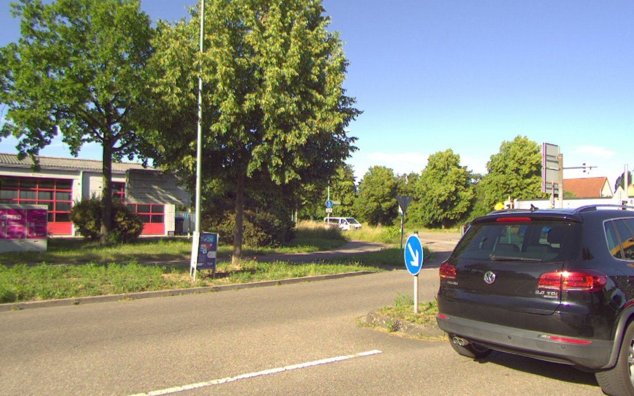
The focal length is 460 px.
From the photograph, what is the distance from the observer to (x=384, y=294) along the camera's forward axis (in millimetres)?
10062

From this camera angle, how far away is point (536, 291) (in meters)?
4.14

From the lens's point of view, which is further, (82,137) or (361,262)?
(82,137)

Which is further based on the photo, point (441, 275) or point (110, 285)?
point (110, 285)

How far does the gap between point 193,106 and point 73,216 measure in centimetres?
937

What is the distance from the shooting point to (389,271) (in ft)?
47.6

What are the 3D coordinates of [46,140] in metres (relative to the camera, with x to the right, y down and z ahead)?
(-12.23, -2.53, 20.20)

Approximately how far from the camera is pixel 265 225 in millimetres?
21898

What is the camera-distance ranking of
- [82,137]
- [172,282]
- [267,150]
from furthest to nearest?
[82,137] > [267,150] > [172,282]

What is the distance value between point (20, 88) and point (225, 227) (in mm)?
9794

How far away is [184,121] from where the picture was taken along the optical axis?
12072mm

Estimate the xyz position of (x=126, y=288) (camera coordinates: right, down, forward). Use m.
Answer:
(-4.15, 1.88, 9.75)

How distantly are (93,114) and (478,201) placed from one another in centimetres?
5965

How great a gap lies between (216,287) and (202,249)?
4.04ft

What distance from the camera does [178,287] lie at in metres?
10.3

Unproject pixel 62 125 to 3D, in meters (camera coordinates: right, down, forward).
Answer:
(-8.97, -2.49, 15.85)

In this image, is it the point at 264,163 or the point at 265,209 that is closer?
the point at 264,163

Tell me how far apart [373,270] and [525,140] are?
5570 cm

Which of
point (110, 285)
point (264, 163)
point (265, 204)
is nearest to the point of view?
point (110, 285)

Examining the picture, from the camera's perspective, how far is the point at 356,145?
44.9ft

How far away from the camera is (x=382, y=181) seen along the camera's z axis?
7973 centimetres

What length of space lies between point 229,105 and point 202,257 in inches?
148

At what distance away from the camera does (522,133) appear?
64.3 metres
